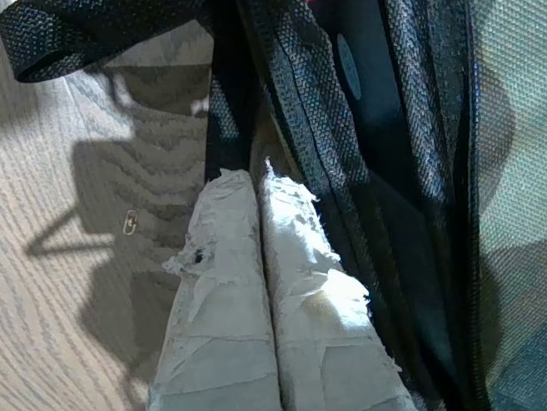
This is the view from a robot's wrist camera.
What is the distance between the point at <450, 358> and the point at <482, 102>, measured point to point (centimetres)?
8.0 cm
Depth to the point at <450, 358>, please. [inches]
6.7 in
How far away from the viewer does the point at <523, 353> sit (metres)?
0.175 m
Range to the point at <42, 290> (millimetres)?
314 mm
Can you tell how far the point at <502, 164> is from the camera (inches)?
5.7 in
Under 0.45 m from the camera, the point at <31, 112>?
Yes
